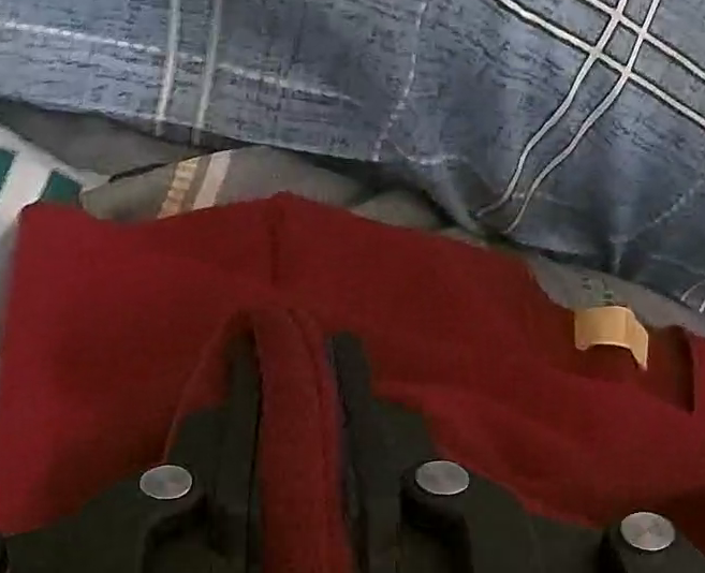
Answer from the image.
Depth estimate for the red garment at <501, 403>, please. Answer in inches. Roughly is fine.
Roughly 8 inches.
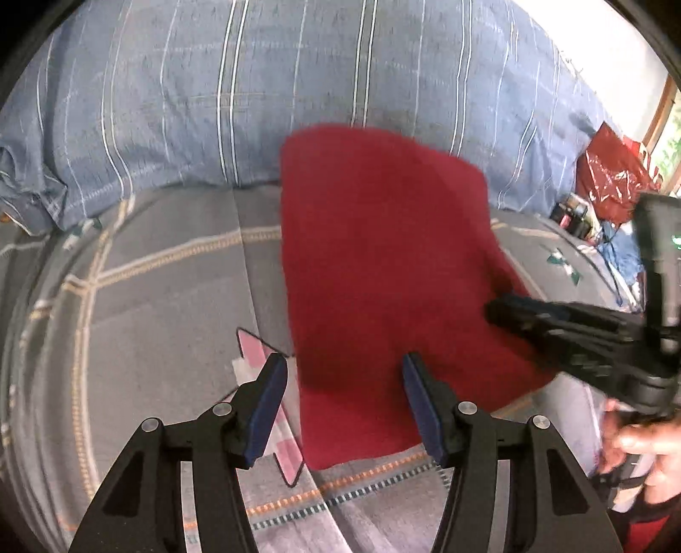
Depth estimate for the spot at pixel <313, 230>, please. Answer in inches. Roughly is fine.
Roughly 6 inches.
